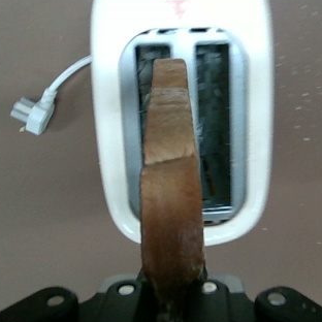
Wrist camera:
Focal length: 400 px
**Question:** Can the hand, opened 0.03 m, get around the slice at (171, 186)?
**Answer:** yes

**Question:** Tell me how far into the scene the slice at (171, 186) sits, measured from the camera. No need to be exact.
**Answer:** about 0.12 m

